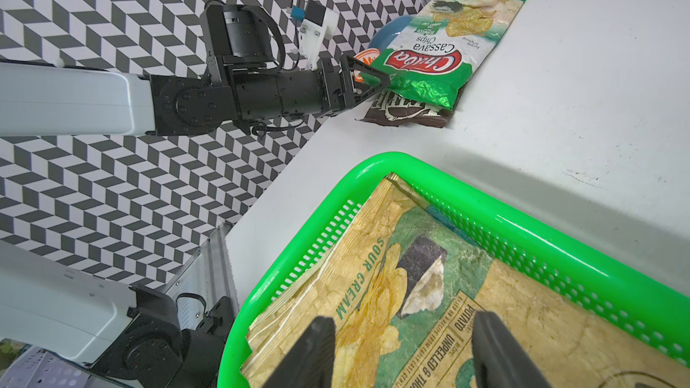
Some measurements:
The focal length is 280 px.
fingertips to the green basket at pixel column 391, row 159 along approach axis ... 204 millimeters
the brown bag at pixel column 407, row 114 left/right from fingers ... 35 millimeters to the right
the green basket offset from gripper (L/R) ... 7 millimeters to the right
the brown bag along-axis offset from the gripper tips ... 364 millimeters
